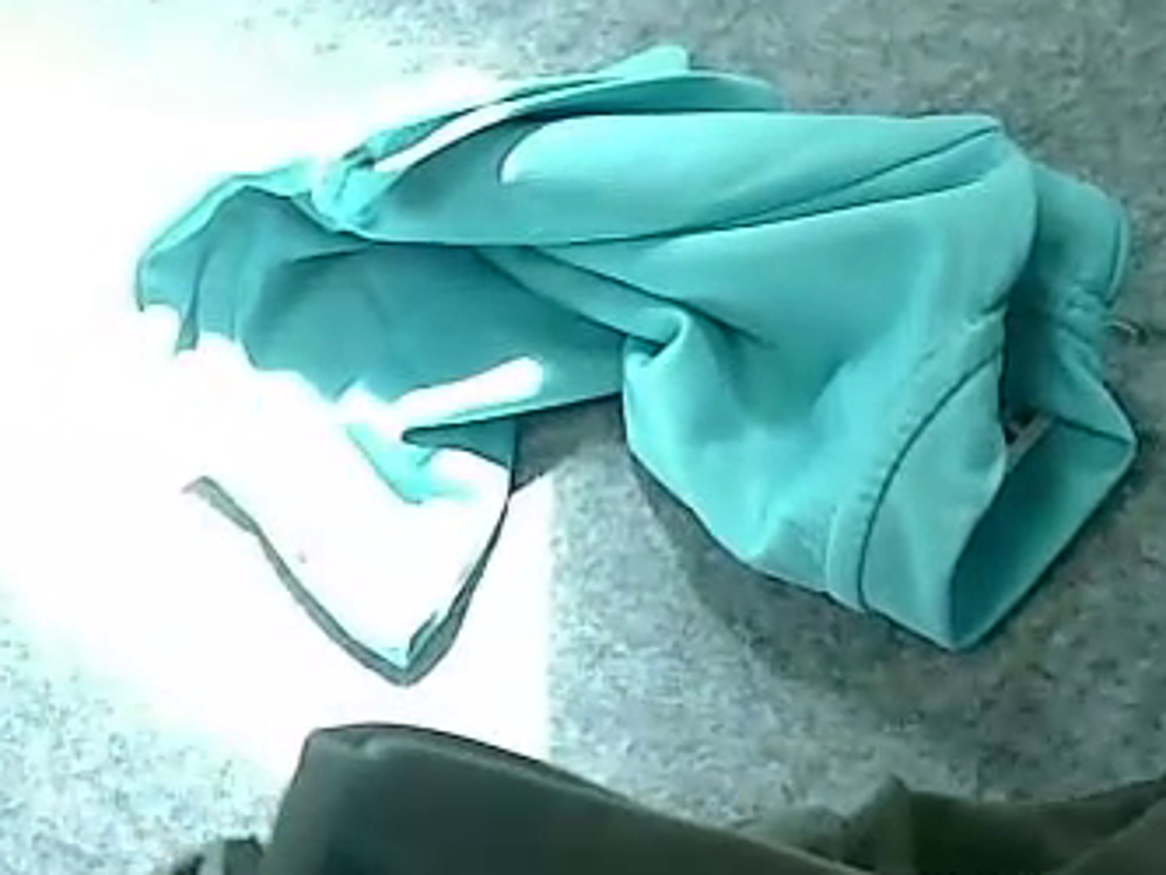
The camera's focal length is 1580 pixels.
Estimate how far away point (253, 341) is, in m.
0.38
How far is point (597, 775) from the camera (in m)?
0.33
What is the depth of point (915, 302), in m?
0.29
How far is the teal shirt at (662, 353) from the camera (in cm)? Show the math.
True size ≈ 18.5 cm
Endpoints: (239, 369), (1103, 337)
Apparent size = √((1103 − 239)² + (369 − 337)²) = 865 px
Depth = focal length × true size / apparent size = 1580 × 18.5 / 865 = 33.8 cm
